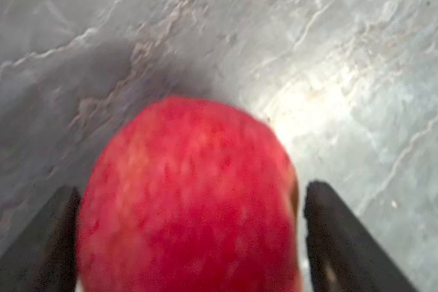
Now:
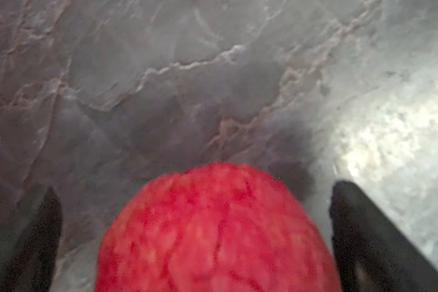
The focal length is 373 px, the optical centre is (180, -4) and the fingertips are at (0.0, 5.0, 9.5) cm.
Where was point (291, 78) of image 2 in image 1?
[140, 52]
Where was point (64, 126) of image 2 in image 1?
out of view
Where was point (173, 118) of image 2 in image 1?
[33, 106]
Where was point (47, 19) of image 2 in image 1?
out of view
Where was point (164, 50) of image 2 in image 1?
[19, 41]
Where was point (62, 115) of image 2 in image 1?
out of view
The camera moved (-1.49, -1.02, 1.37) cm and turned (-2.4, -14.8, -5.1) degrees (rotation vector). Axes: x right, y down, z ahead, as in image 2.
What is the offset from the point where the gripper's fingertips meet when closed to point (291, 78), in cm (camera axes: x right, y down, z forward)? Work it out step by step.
Same point in image 1: (140, 52)
Lens distortion: small
With the camera's turn undone = (140, 52) rotated by (2.4, 14.8, 5.1) degrees = (233, 37)
Shift in x = 233 - 291 = -58 px
Pixels from centre = 233 - 180 = 53 px
Depth = (focal length · move right - pixels from centre · move ahead) / shift = (373 · (-1.49) - 53 · 1.37) / (-58) = (-555.77 - 72.61) / (-58) = -628.38 / (-58) = 10.8 cm
Right of the camera ≈ 3.2 cm
Down from the camera ≈ 2.2 cm
From the fingertips = (right, down, depth) - fingertips = (3.2, 2.2, 10.8) - (0.0, 5.0, 9.5) = (3.2, -2.8, 1.3) cm
Would the fingertips close on that exact spot? no
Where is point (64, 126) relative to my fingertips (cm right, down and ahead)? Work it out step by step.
Same point in image 1: out of view, so can't triangulate
Depth ≈ 11.6 cm
Right of the camera ≈ -3.6 cm
Down from the camera ≈ 3.8 cm
From the fingertips = (right, down, depth) - fingertips = (-3.6, 3.8, 11.6) - (0.0, 5.0, 9.5) = (-3.6, -1.2, 2.1) cm
Would the fingertips close on that exact spot? no
